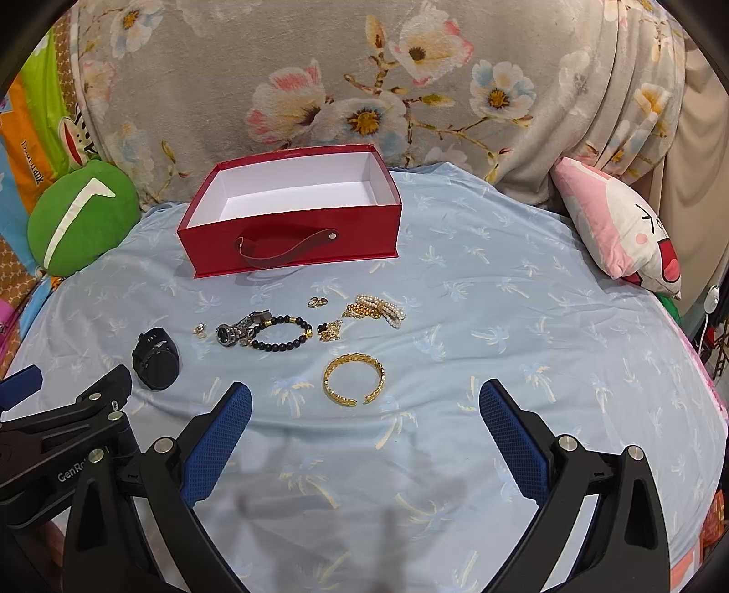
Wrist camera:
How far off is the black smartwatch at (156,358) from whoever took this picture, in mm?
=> approx. 230 millimetres
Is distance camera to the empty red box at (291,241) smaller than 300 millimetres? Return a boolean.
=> false
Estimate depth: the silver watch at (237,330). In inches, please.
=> approx. 11.8 inches
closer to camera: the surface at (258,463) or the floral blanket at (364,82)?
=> the surface at (258,463)
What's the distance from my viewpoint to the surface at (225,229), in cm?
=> approx. 34.1 centimetres
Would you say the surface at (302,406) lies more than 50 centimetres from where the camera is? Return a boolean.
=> false
